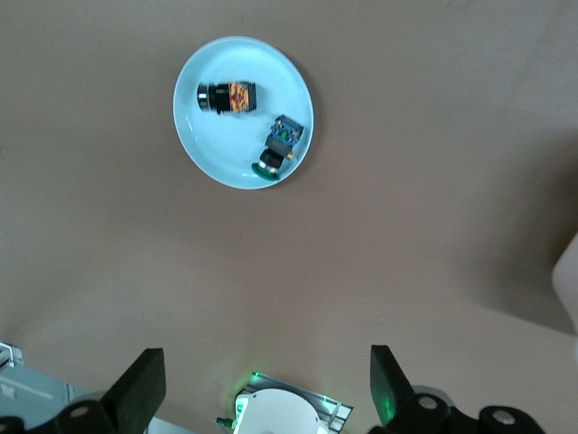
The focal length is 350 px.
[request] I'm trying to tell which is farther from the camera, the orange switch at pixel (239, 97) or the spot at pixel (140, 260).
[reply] That would be the spot at pixel (140, 260).
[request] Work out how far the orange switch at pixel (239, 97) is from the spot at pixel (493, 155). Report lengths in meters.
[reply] Close to 0.307 metres.
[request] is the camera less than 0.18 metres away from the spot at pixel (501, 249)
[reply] no
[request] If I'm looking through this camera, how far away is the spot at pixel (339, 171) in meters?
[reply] Approximately 0.458 metres.
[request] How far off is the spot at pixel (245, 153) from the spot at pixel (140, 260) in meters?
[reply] Roughly 0.287 metres in a straight line.
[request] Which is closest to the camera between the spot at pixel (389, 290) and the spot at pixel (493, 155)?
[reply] It looks like the spot at pixel (493, 155) is nearer.
